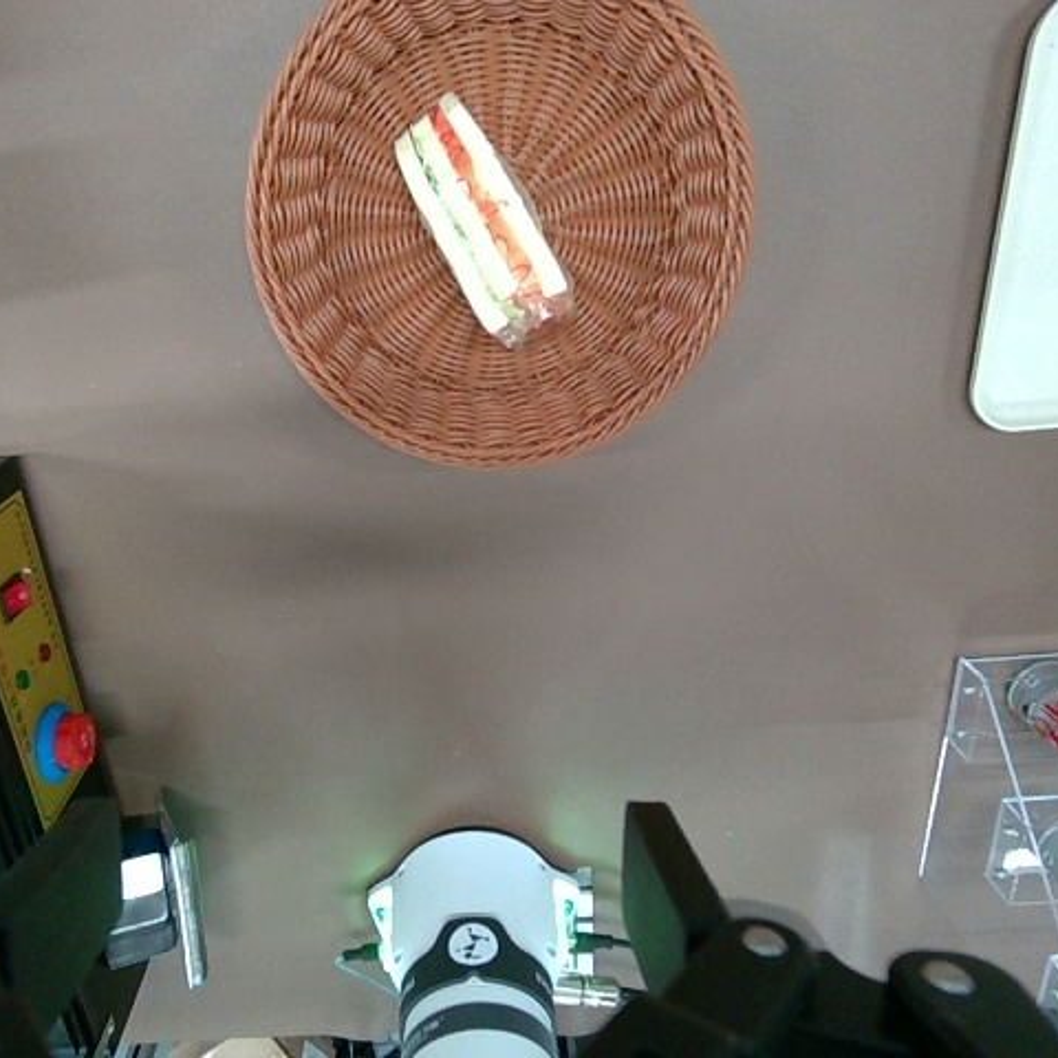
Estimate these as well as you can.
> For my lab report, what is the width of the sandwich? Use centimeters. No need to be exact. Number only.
5
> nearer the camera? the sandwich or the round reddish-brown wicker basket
sandwich
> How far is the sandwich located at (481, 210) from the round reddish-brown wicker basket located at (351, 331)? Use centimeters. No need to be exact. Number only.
13
